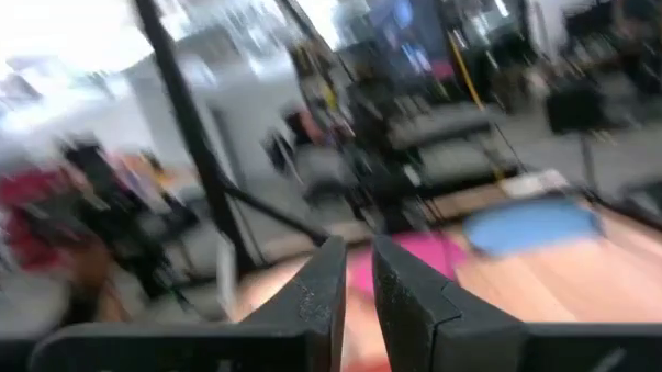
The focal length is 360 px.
From where the picture was taken, the spot at column 564, row 68 is about 3.78 m away.
The photo places the spot at column 316, row 316 at a depth of 0.06 m.
The camera sees the spot at column 586, row 111 at a depth of 3.46 m.
The z-distance from the camera to the spot at column 127, row 166 is 2.39 m.
Measured from the camera, the spot at column 473, row 25 is 3.92 m away.
As far as I can tell, the spot at column 119, row 47 is 3.04 m from the camera.
The scene depth at the spot at column 45, row 124 is 3.07 m.
